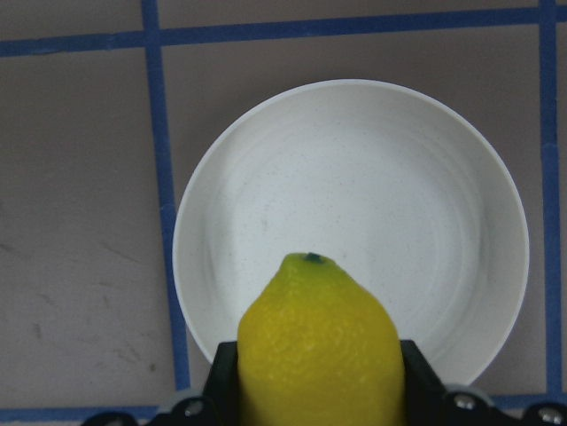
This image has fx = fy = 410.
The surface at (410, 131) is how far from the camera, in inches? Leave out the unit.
9.3
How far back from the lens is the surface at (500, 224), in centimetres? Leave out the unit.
23.2
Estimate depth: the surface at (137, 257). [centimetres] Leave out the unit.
25.9
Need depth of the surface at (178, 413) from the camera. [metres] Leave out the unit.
0.107
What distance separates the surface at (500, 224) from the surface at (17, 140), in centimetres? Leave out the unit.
29.3
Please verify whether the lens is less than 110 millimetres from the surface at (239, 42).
No.
